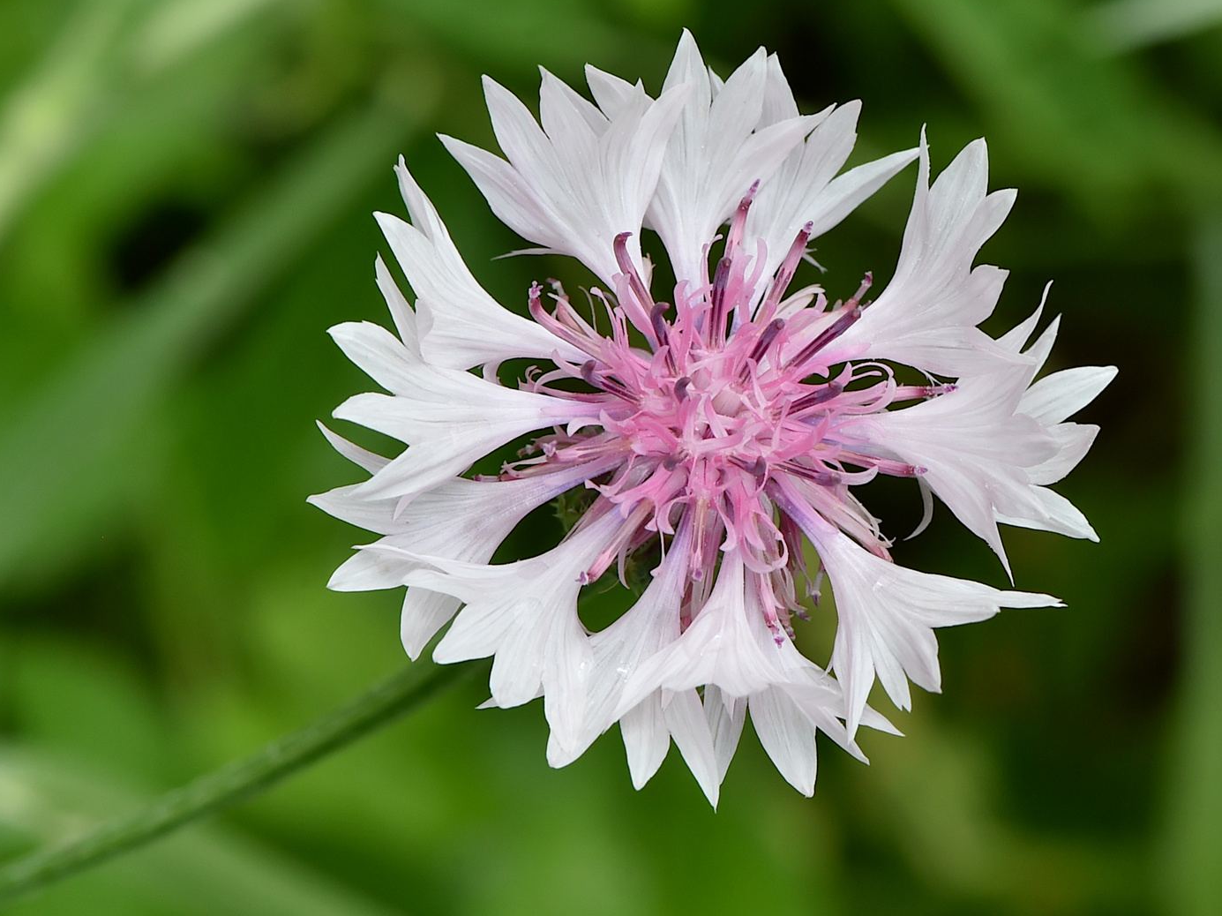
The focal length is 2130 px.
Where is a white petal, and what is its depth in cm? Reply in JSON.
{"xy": [435, 412], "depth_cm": 11.2}
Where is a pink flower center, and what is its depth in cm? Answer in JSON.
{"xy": [723, 416], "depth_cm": 11.8}
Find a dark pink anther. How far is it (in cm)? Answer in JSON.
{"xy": [718, 304], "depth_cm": 12.0}
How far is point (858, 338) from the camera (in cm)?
12.0
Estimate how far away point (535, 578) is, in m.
0.114
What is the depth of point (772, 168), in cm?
11.9
